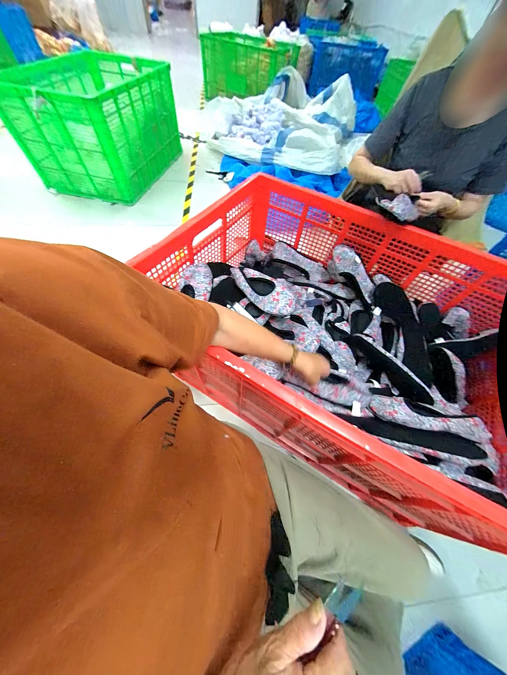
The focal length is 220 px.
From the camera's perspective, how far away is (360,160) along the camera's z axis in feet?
3.31

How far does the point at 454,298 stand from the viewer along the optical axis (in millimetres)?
782

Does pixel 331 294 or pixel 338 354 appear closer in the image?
pixel 338 354

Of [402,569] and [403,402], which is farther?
[403,402]

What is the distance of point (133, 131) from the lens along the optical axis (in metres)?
1.37

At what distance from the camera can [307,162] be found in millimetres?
1922

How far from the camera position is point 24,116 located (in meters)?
1.20

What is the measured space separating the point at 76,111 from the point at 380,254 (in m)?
1.70

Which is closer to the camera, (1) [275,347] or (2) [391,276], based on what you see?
(1) [275,347]

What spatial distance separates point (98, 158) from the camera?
1.34 m

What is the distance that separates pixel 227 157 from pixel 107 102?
1063 mm

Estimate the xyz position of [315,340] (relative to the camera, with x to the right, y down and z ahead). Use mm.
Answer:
(169, 9, 610)

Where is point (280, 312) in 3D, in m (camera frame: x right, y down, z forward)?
(0.085, -0.078, 0.698)

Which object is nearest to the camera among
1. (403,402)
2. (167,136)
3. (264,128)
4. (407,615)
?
(403,402)

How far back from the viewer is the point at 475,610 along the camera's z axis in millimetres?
695

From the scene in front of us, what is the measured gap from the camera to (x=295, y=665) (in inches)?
7.16

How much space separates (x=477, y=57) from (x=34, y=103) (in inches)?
75.35

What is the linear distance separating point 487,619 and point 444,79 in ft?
5.73

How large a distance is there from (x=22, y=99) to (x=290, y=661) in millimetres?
2154

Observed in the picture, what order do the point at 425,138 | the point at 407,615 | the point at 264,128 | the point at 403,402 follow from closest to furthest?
the point at 403,402 → the point at 407,615 → the point at 425,138 → the point at 264,128

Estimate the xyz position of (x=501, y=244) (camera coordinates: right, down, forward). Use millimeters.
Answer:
(1195, -451, 1071)

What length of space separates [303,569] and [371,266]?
35.27 inches

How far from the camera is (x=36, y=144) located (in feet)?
4.25
